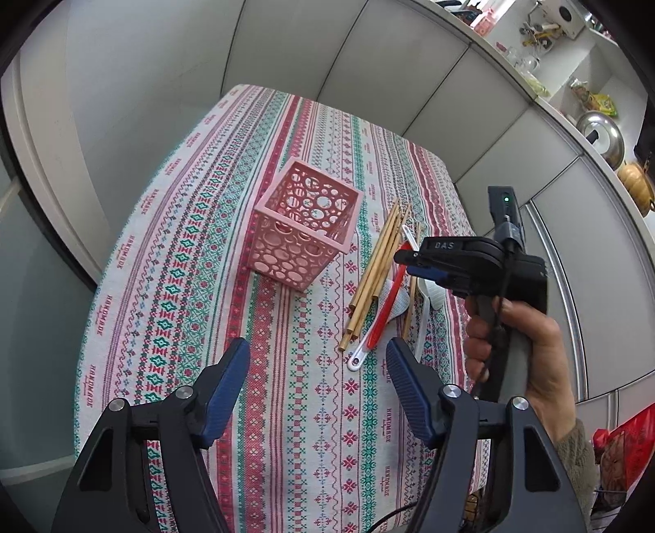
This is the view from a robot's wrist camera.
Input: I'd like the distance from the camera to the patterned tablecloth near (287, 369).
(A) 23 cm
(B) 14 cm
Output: A
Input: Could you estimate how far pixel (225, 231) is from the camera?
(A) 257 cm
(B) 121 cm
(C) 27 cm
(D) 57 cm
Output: C
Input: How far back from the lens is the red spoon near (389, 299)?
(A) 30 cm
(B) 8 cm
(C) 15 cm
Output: A
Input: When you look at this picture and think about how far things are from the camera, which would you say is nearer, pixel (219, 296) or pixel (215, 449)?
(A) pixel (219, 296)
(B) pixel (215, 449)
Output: B
